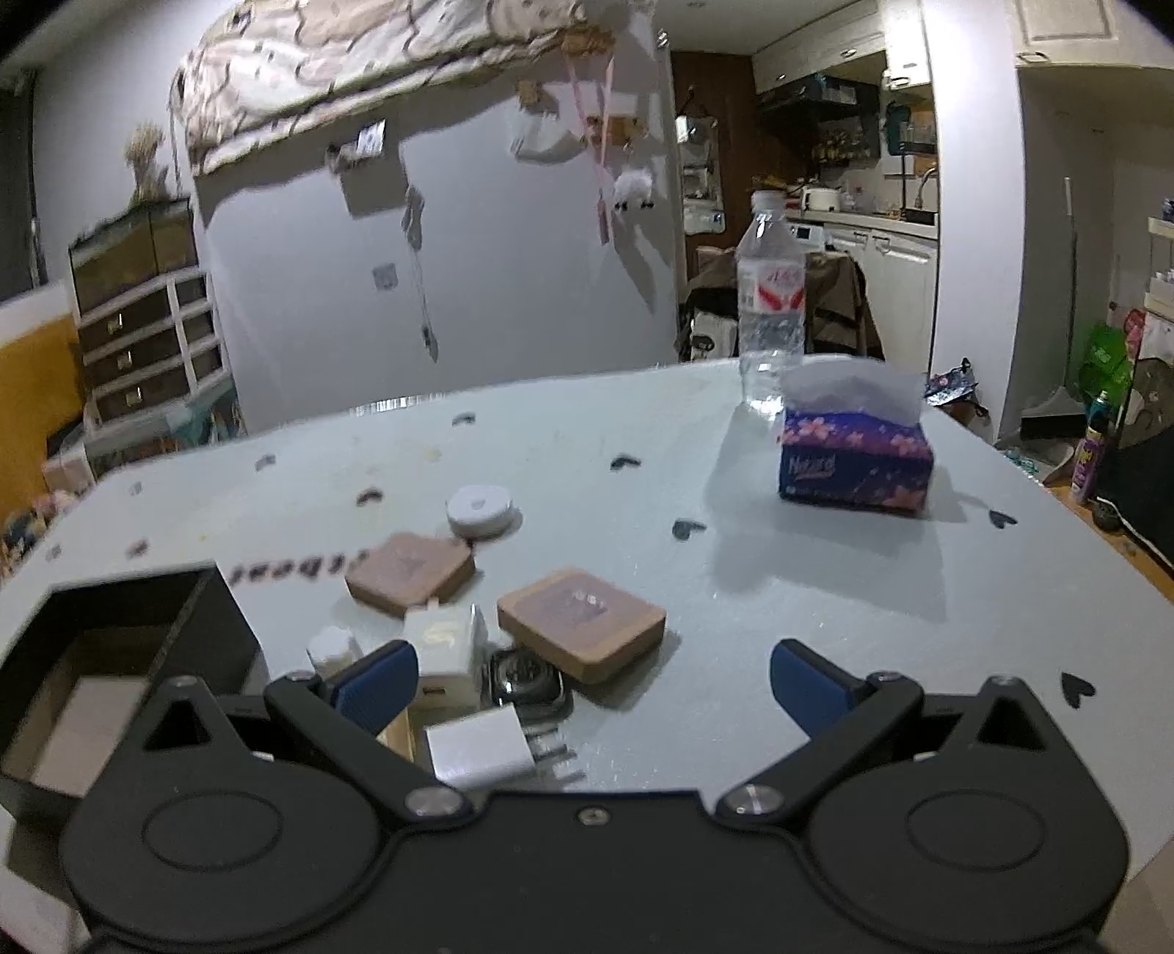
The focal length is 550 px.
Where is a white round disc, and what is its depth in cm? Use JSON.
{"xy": [480, 510], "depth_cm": 38.9}
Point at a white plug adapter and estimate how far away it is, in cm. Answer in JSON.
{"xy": [480, 754], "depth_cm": 20.3}
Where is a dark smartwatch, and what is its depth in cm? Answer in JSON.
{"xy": [524, 687], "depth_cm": 25.0}
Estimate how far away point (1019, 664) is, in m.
0.225
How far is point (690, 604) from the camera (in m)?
0.308
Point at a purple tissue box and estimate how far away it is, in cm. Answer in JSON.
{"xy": [853, 462], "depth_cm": 35.3}
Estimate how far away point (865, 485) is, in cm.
35.7
